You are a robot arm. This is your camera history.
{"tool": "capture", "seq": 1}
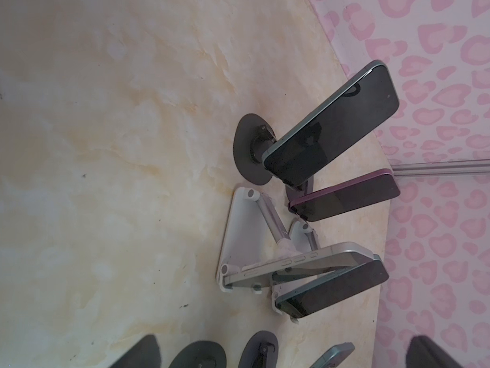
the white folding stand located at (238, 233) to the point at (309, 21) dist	36 centimeters
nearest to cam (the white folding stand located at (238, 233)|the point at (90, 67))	the point at (90, 67)
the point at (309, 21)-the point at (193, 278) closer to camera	the point at (193, 278)
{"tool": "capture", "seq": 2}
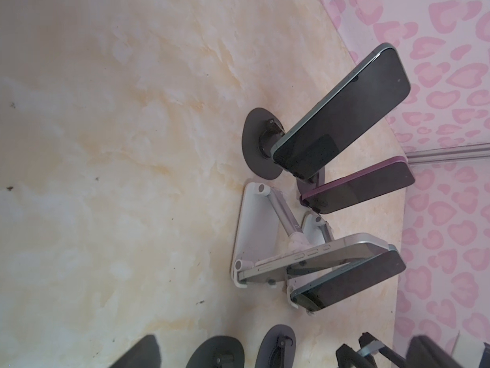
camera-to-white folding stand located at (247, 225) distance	31 centimeters
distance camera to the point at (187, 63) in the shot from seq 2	28 centimeters
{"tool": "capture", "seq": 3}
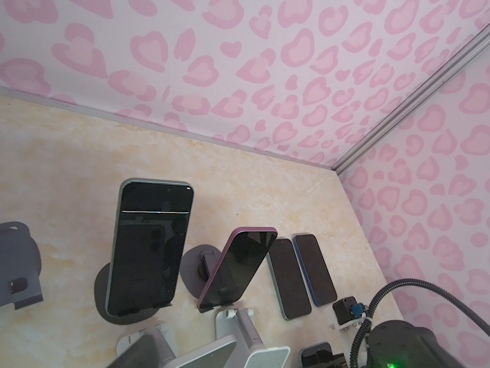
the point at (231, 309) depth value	42 centimeters
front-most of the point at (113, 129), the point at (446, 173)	the point at (113, 129)
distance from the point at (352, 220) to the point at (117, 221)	66 centimeters
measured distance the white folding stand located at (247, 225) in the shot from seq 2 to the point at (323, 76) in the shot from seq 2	30 centimeters
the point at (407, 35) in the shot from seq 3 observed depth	55 centimeters
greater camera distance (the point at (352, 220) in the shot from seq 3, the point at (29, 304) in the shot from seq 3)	the point at (352, 220) in the shot from seq 3
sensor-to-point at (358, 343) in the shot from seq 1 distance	60 centimeters
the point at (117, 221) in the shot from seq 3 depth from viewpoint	27 centimeters
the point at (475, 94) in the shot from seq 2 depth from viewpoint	56 centimeters
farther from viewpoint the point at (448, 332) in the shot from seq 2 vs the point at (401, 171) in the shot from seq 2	the point at (448, 332) in the shot from seq 2
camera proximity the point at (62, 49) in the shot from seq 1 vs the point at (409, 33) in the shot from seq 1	the point at (62, 49) in the shot from seq 1
